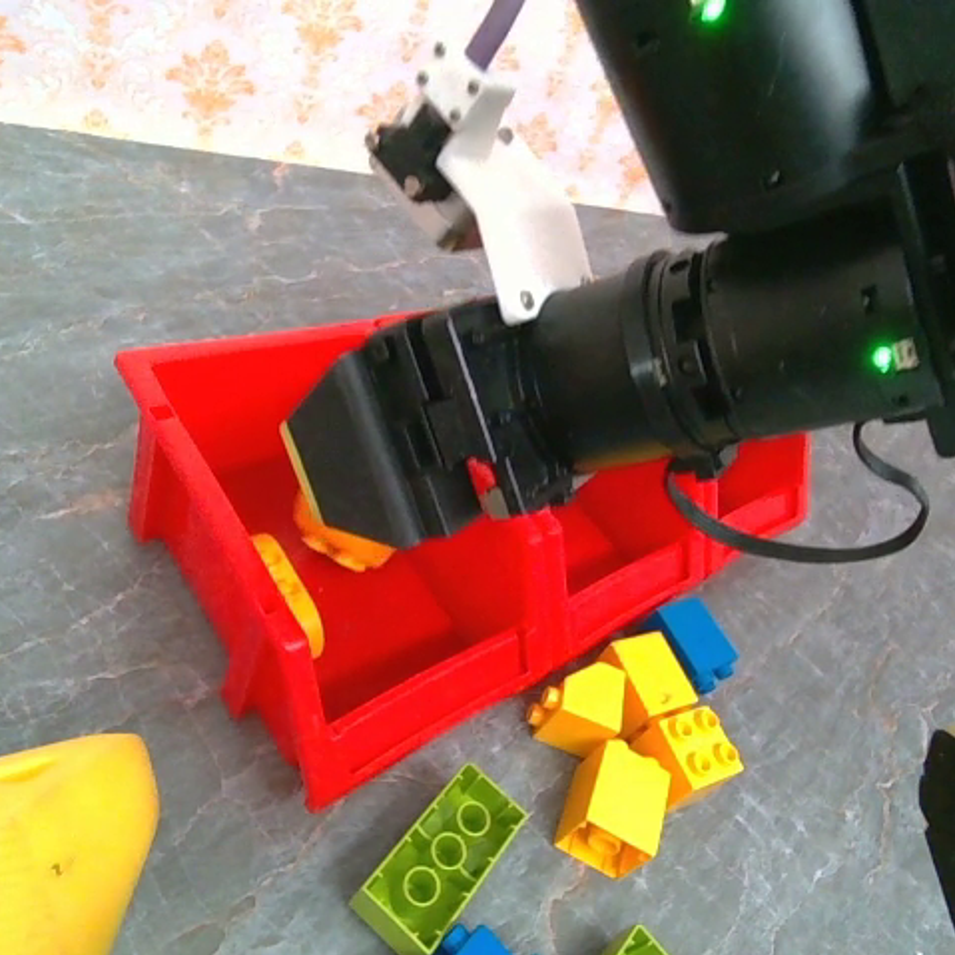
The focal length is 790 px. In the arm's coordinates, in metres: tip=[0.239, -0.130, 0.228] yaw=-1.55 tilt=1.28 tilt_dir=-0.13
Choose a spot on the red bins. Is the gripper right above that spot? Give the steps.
Red bins: pixel (413, 698)
Spot straight below the gripper: below the image
Gap right in the image ≈ 0.032 m
Gap up in the image ≈ 0.110 m
Image right, in the arm's axes = (cos(yaw), sin(yaw)) = (cos(-1.55), sin(-1.55)) = (0.021, -1.000)
Image up, in the arm's axes = (-sin(yaw), cos(yaw)) = (1.000, 0.021)
Move = gap right × image right + gap up × image up = 0.032 × (0.021, -1.000) + 0.110 × (1.000, 0.021) = (0.111, -0.030) m
New position = tip + move = (0.239, -0.130) + (0.111, -0.030) = (0.350, -0.160) m
Length of the move = √(0.111² + (-0.030)²) = 0.115 m
Lined up (within 0.02 m)? 0.115 ≥ 0.02, so no
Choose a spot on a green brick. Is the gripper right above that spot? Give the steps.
Green brick: pixel (433, 860)
Spot straight below the gripper: below the image
Gap right in the image ≈ 0.053 m
Gap up in the image ≈ 0.063 m
Image right, in the arm's axes = (cos(yaw), sin(yaw)) = (cos(-1.55), sin(-1.55)) = (0.021, -1.000)
Image up, in the arm's axes = (-sin(yaw), cos(yaw)) = (1.000, 0.021)
Move = gap right × image right + gap up × image up = 0.053 × (0.021, -1.000) + 0.063 × (1.000, 0.021) = (0.064, -0.052) m
New position = tip + move = (0.239, -0.130) + (0.064, -0.052) = (0.303, -0.182) m
Length of the move = √(0.064² + (-0.052)²) = 0.082 m
Lined up (within 0.02 m)? 0.082 ≥ 0.02, so no
